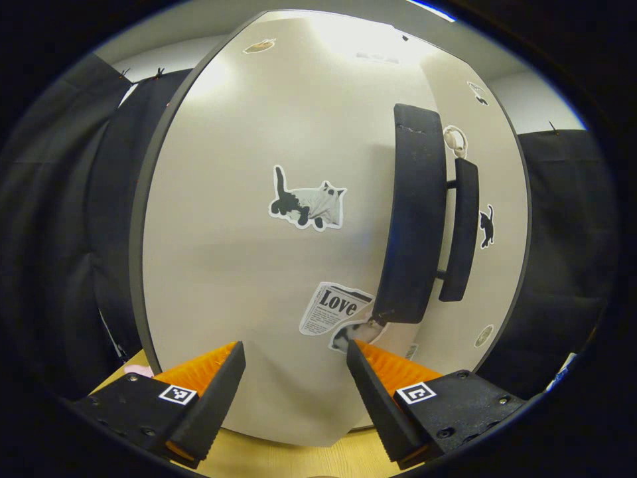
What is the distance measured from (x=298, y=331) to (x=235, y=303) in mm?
53

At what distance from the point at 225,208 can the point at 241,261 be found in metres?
0.04

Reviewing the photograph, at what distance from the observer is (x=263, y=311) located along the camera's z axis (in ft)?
0.47

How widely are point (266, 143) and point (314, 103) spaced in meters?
0.06

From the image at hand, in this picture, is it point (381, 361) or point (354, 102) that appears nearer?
point (381, 361)

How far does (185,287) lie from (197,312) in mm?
26

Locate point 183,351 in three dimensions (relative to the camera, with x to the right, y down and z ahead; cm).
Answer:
(-12.3, 12.0, 14.2)

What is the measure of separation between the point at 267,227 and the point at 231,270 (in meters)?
0.04

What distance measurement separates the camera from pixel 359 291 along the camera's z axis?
0.473 ft

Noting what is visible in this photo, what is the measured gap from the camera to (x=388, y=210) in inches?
5.54

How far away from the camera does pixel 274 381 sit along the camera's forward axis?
0.489 ft

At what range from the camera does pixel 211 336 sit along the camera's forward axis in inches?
5.63

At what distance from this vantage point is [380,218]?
0.14 m

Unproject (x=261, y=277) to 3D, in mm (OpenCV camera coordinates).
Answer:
(-40, 31, 142)

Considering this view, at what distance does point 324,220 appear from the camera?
0.14m

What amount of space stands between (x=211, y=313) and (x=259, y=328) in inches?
1.59

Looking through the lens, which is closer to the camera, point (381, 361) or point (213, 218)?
point (381, 361)

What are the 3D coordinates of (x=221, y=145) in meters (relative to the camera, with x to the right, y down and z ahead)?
(-0.071, -0.081, 0.133)

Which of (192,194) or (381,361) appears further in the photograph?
(192,194)

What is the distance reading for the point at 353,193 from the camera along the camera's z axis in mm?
140

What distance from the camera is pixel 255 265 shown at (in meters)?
0.14
